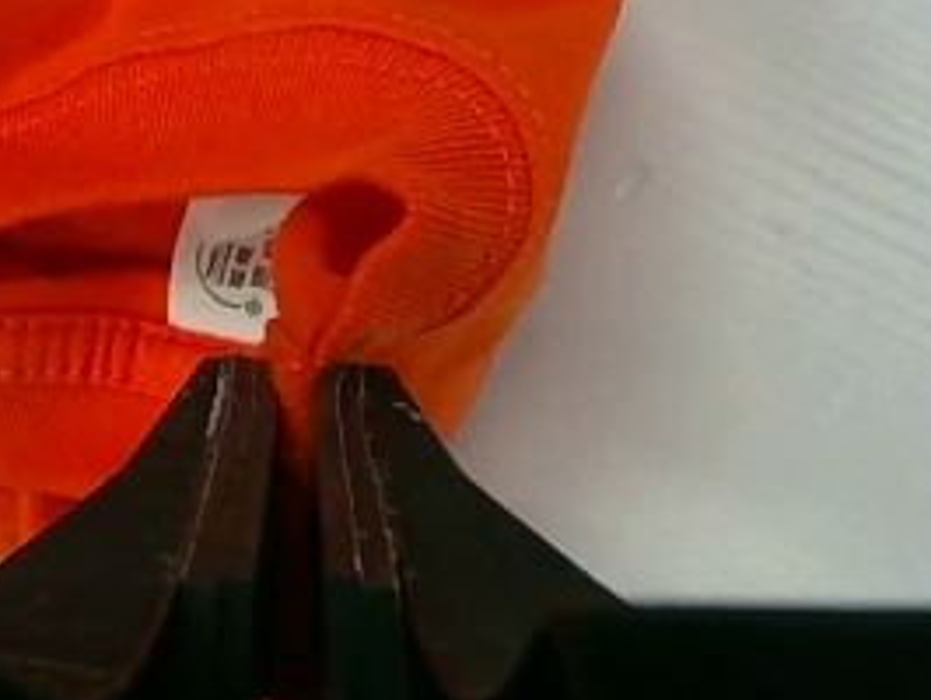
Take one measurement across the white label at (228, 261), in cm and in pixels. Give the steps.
Actual size ~ 1.9 cm
Edges: (214, 333), (242, 196)
Apparent size = sqrt((242 - 214)**2 + (333 - 196)**2) = 140 px
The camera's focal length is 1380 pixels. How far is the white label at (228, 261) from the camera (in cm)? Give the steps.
Depth = focal length * actual size / apparent size = 1380 * 1.9 / 140 = 18.7 cm
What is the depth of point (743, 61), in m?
0.212
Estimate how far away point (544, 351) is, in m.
0.221
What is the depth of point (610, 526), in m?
0.221
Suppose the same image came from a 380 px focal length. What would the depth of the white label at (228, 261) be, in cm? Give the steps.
Depth = focal length * actual size / apparent size = 380 * 1.9 / 140 = 5.2 cm
